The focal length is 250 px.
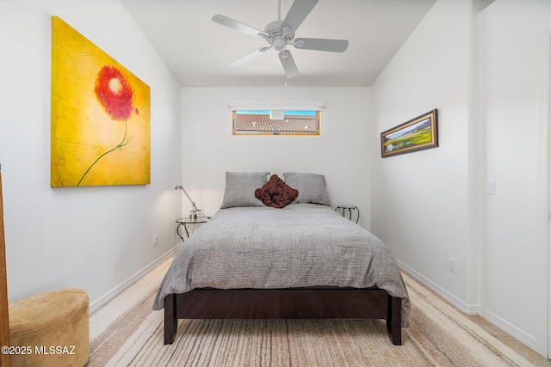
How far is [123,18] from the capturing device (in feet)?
7.22

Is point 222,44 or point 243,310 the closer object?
point 243,310

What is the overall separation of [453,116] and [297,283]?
1.84 metres

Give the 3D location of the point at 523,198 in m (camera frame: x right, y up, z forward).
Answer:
(1.57, -0.09, 1.56)

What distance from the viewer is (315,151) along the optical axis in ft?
12.4

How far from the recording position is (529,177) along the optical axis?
152 cm

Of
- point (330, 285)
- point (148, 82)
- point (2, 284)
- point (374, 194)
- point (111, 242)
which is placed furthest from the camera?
point (374, 194)

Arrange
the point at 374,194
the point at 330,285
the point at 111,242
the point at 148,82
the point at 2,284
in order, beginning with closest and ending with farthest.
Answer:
1. the point at 2,284
2. the point at 330,285
3. the point at 111,242
4. the point at 148,82
5. the point at 374,194

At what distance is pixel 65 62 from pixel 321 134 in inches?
119

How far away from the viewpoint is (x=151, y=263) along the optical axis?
2756mm

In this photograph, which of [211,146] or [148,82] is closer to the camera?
[148,82]

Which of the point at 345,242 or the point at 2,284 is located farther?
the point at 345,242

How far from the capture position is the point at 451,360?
1365 millimetres

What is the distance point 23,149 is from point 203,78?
2.50 meters

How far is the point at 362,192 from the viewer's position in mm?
3801

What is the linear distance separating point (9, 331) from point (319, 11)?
9.39ft

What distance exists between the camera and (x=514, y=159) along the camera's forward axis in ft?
5.27

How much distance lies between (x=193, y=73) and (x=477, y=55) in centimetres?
308

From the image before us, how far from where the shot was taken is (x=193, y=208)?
375 cm

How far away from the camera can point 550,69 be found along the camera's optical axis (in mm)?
1412

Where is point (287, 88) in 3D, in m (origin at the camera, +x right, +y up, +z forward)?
(0.18, 1.45, 3.76)

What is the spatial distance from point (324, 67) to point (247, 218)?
2.25 metres

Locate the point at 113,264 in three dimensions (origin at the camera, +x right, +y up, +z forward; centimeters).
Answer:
(-139, -69, 210)
